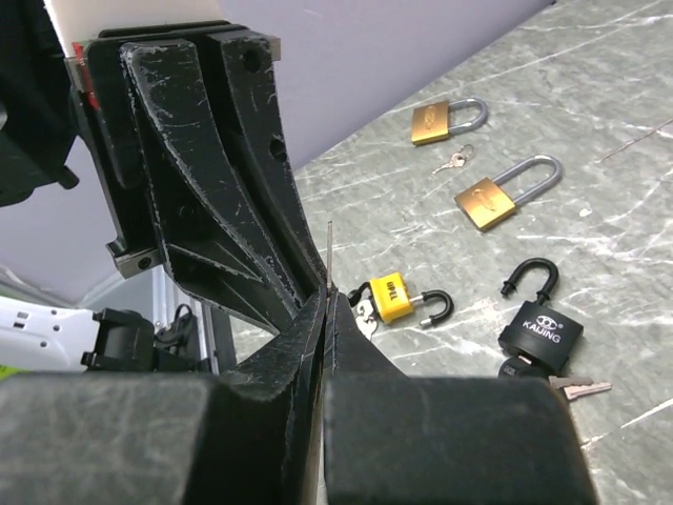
Operator: Where's the thin key at (573, 391) relative to the claw, left or right? Reply in plain English.
Robot: The answer is right.
Operator: What is the current distance between the fingertips and the black KAIJING padlock at (541, 334)? [meters] Reply in plain English.
Robot: Around 0.275 m to the black KAIJING padlock at (541, 334).
Operator: How far forward must the end effector still travel before its fingertips draw level with the thin key at (573, 391)? [meters] Reply in plain English.
Robot: Around 0.048 m to go.
